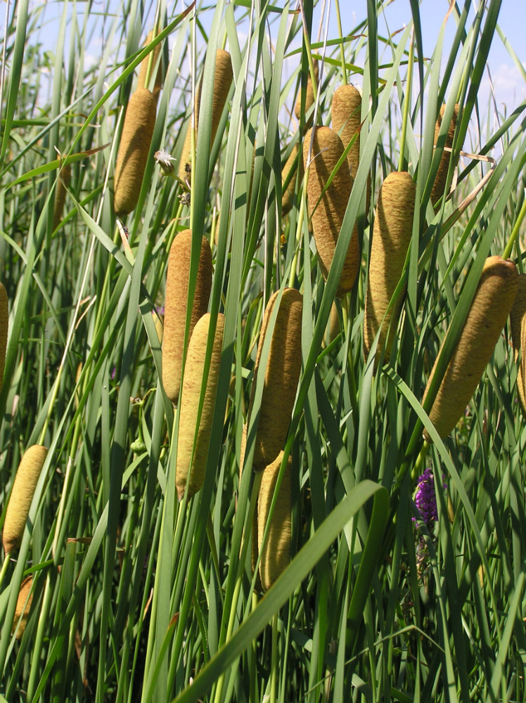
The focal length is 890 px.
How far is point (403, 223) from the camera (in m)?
0.493
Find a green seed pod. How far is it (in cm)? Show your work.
Position in the image: (387, 259)
Edges: (375, 366), (399, 171)
Apparent size = sqrt((399 - 375)^2 + (366 - 171)^2) = 196 px
Physical size: about 11.0 cm
Depth = focal length * physical size / apparent size = 890 * 11.0 / 196 = 49.9 cm
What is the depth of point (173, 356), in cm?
49.9
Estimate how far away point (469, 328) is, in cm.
47.3
